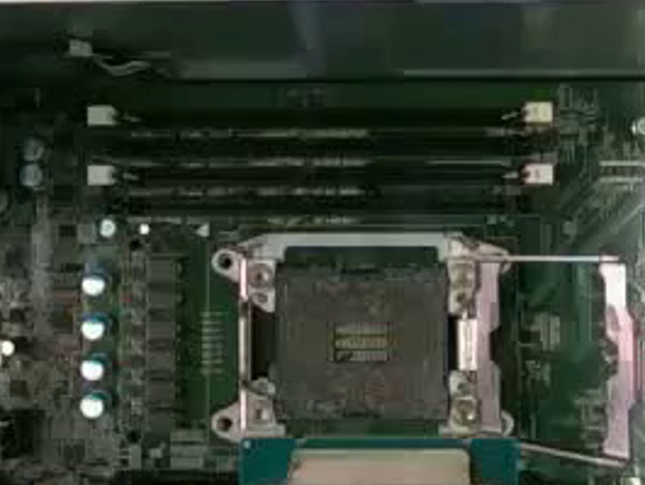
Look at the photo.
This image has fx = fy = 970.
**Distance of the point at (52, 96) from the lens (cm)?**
33.8 cm

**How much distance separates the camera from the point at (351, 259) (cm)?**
33.6 cm

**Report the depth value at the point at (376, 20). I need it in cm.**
25.4 cm

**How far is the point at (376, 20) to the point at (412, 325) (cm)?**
11.9 cm

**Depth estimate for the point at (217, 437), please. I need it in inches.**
13.3 in

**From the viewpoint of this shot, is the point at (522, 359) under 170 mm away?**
nope

